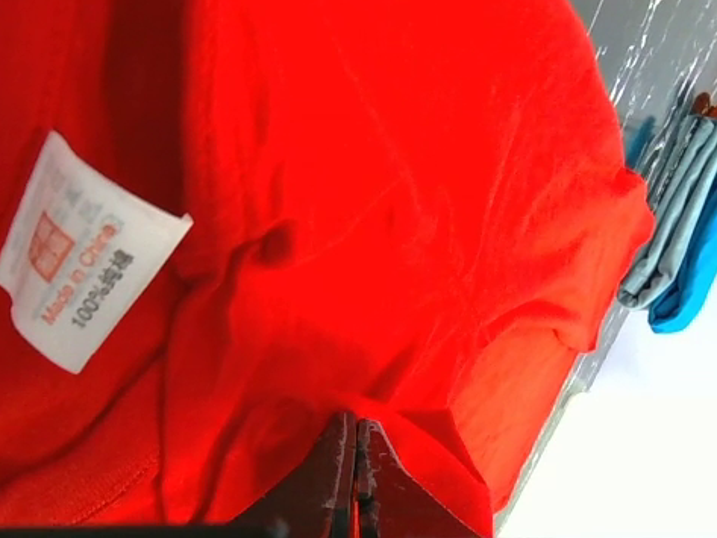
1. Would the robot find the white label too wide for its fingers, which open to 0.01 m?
yes
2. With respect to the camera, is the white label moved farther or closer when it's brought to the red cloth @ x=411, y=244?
farther
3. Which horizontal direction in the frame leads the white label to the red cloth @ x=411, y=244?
right
